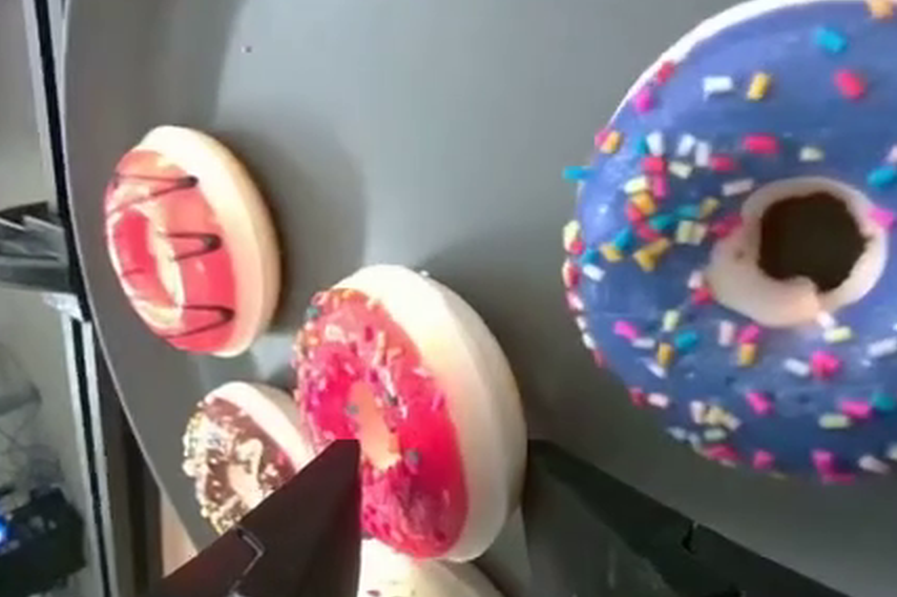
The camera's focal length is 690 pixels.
If the blue sprinkled donut seen at (847, 118) and the small red-frosted donut seen at (194, 257) swapped places, would the blue sprinkled donut seen at (847, 118) end up closer to the camera than it is now?
Answer:
No
If I put my fingers on the left side of the small red-frosted donut seen at (194, 257), from the camera's view, are they between the small red-frosted donut seen at (194, 257) and the blue sprinkled donut seen at (847, 118)?
Answer:
No
Claim one: the small red-frosted donut seen at (194, 257) sits left of the blue sprinkled donut seen at (847, 118). Claim two: the small red-frosted donut seen at (194, 257) sits right of the blue sprinkled donut seen at (847, 118). Which claim is false, the first claim or the second claim?
Answer:
The second claim
If the camera moved only as far as the small red-frosted donut seen at (194, 257) is away, would it still fall short of the blue sprinkled donut seen at (847, 118)?
Answer:
No
